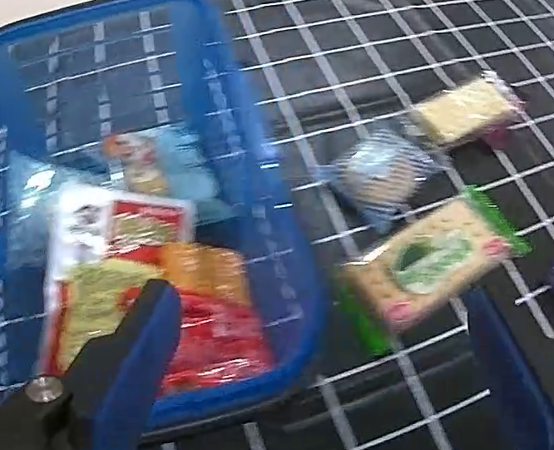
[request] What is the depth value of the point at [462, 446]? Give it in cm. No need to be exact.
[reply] Approximately 27 cm.
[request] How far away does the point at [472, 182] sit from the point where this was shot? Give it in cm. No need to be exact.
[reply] The camera is 38 cm from the point at [472, 182].
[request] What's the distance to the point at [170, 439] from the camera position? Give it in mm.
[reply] Depth: 279 mm.
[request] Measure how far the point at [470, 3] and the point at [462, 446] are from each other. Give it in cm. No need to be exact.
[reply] Just about 46 cm.
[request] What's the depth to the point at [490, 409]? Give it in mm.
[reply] I'd estimate 284 mm.
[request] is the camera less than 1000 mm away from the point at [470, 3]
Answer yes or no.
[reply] Yes
